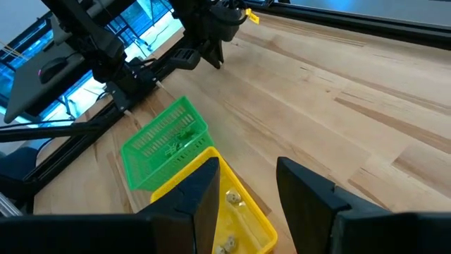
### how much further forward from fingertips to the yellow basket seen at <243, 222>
0.136 m.

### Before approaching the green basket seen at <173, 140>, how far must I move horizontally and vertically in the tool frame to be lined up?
Left: 0.120 m and down: 0.121 m.

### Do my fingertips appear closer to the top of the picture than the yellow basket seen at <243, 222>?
Yes.

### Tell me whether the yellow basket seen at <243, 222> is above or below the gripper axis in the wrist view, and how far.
Down: 0.163 m.

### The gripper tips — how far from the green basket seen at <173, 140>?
0.347 m.

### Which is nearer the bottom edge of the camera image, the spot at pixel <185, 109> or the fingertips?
The fingertips.

